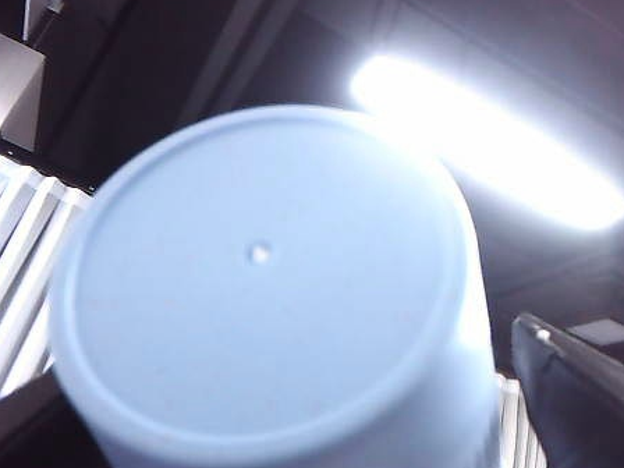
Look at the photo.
Question: How far is the surface at (379,149) to the surface at (399,205)? Round it.
Answer: 0.01 m

Question: What's the distance to the surface at (548,450) from the camera position?
(a) 0.11 m
(b) 0.06 m
(c) 0.04 m
Answer: (a)

Question: In this picture, how far from the camera is the surface at (399,205)?
(a) 0.09 m
(b) 0.04 m
Answer: (a)

Question: In three-dimensional space, how far apart are the surface at (548,450) and the surface at (467,248)?
(a) 0.02 m
(b) 0.11 m
(c) 0.01 m
(d) 0.05 m
Answer: (d)

Question: Find the distance between the surface at (52,422) and the camera.
(a) 0.01 m
(b) 0.02 m
(c) 0.05 m
(d) 0.09 m
Answer: (d)

Question: Tell me how far it is between the surface at (52,422) and the surface at (145,212).
(a) 0.02 m
(b) 0.07 m
(c) 0.03 m
(d) 0.13 m
Answer: (c)

